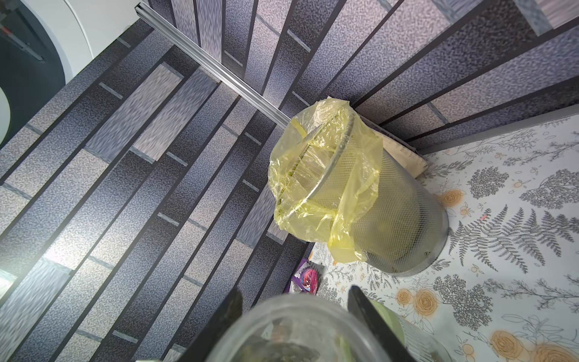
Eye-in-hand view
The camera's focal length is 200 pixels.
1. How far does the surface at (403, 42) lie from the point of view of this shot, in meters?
0.398 meters
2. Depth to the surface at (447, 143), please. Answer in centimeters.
50.7 centimeters
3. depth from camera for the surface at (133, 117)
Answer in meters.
0.649 meters
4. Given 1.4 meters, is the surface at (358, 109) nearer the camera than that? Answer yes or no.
yes
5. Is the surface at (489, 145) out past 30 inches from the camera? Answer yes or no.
no
